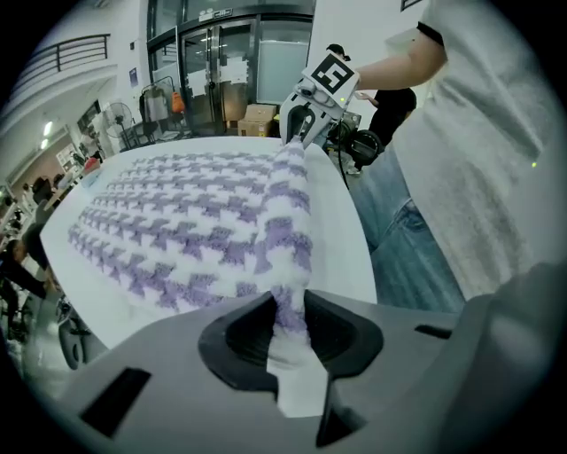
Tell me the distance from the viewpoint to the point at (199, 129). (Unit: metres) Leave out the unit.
2.7

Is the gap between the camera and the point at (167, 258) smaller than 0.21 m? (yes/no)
yes

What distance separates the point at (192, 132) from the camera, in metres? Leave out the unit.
2.7

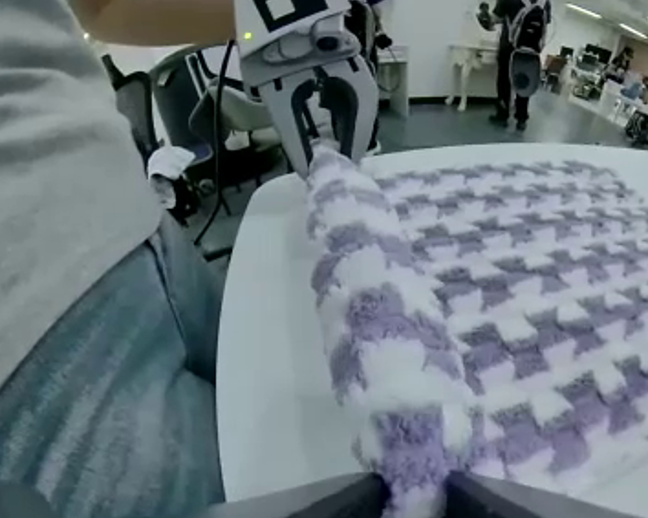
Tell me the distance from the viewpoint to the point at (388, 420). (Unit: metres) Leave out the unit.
0.1

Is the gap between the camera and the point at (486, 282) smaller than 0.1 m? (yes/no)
no

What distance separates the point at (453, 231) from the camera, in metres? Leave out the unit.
0.2

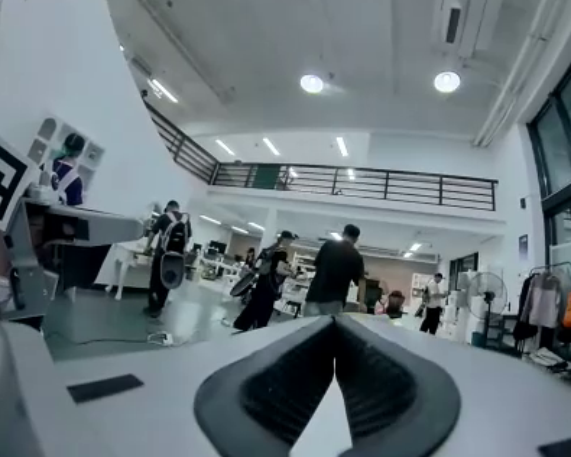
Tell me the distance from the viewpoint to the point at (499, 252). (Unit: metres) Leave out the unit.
3.3

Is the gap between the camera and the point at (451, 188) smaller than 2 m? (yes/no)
no

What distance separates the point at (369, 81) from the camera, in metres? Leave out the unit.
4.1

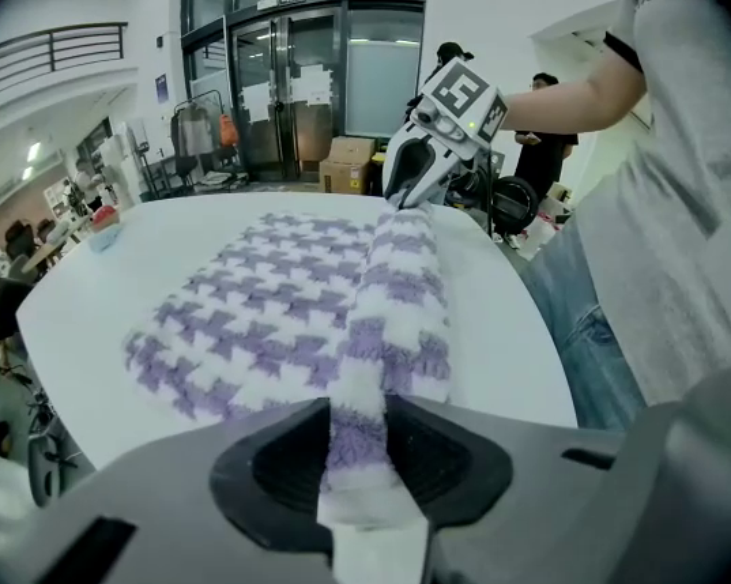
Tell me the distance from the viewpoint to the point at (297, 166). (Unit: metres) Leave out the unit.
3.2

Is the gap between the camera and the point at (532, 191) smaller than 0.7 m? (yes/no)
no

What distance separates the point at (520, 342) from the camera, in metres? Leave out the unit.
0.2

